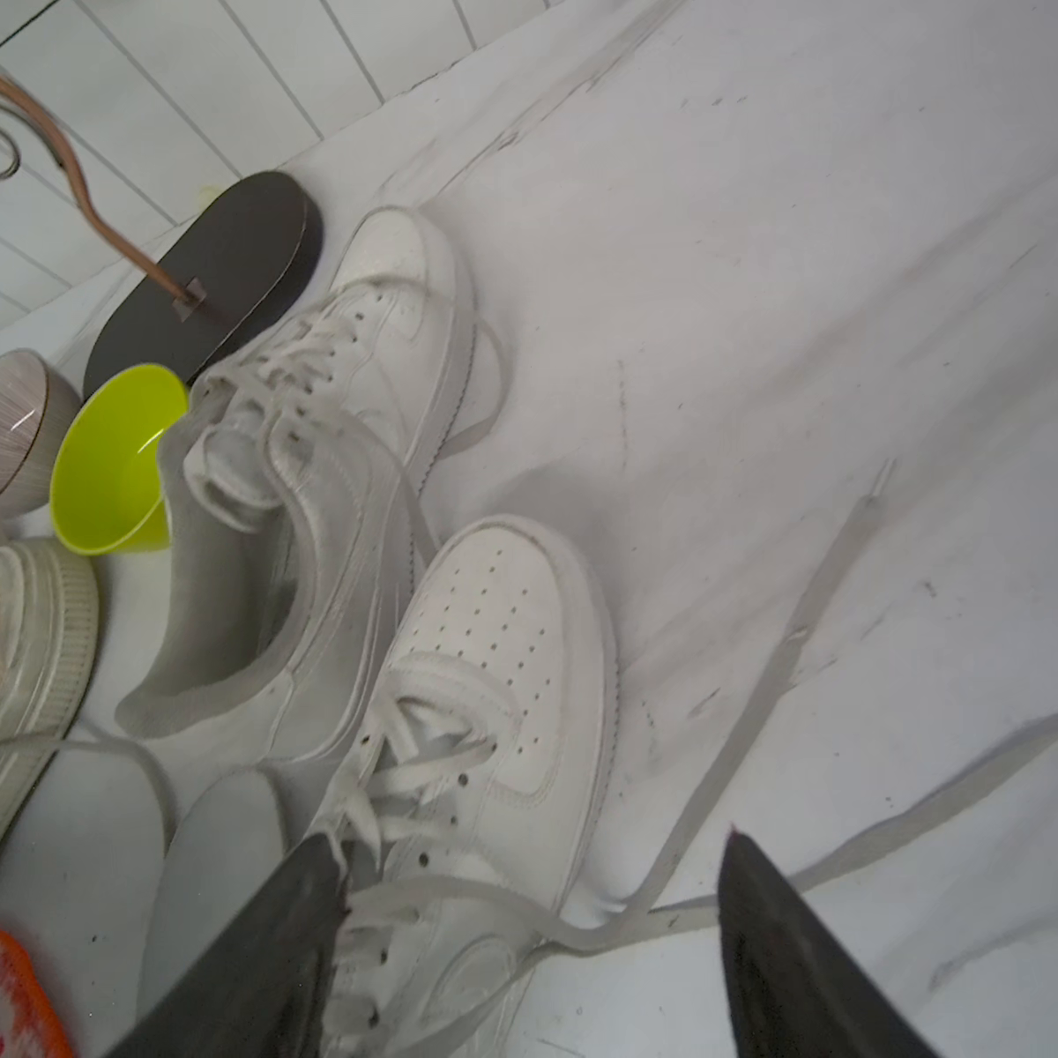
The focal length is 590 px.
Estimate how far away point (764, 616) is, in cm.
25.0
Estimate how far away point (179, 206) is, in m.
0.48
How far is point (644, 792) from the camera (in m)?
0.25
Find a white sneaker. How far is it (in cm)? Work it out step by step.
Pixel: (465, 791)
Edge pixels: (349, 752), (583, 855)
Apparent span = √((583 − 349)² + (855 − 752)²) = 256 px
Actual span ≈ 9.1 cm
Distance from the camera = focal length × actual span / apparent span = 590 × 9.1 / 256 = 21.0 cm
